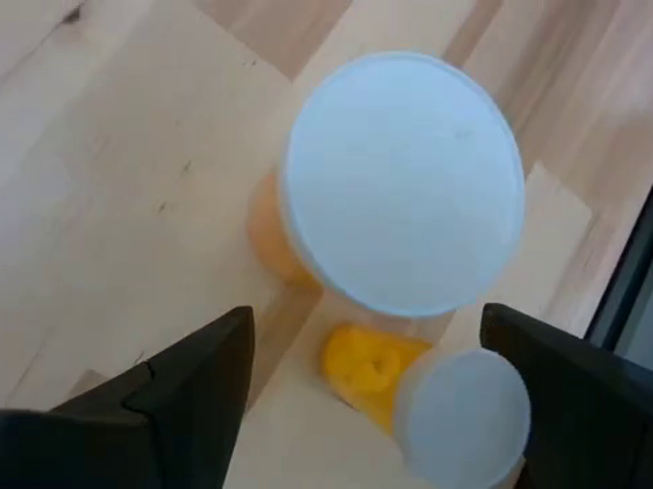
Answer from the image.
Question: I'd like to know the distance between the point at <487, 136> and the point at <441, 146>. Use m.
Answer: 0.010

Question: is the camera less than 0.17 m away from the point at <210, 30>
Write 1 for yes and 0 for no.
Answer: 1

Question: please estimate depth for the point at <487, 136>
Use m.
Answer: 0.078

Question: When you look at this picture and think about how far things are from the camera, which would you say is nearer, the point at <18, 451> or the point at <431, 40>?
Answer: point at <18, 451>

